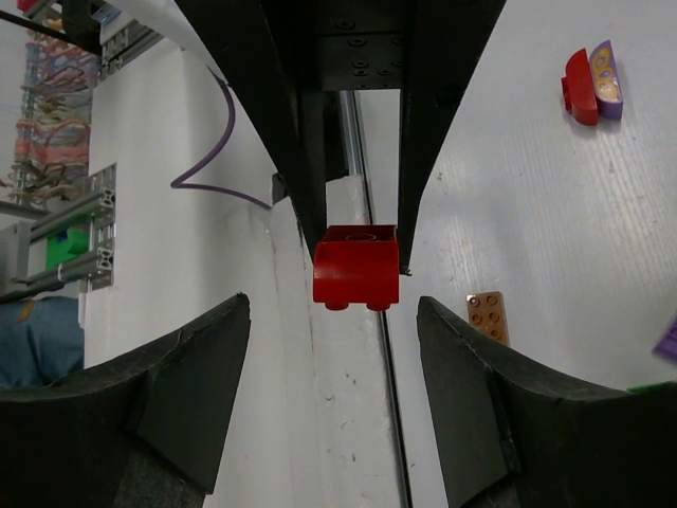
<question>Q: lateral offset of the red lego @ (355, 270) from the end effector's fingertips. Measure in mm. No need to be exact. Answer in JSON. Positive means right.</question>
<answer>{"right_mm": 9}</answer>
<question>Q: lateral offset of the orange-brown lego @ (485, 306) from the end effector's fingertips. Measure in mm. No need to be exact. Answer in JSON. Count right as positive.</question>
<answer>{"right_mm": 138}</answer>
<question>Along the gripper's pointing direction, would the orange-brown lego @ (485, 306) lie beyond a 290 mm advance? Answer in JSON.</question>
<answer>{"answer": false}</answer>
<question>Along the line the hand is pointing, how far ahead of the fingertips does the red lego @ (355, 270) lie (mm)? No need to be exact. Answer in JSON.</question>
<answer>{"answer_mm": 10}</answer>
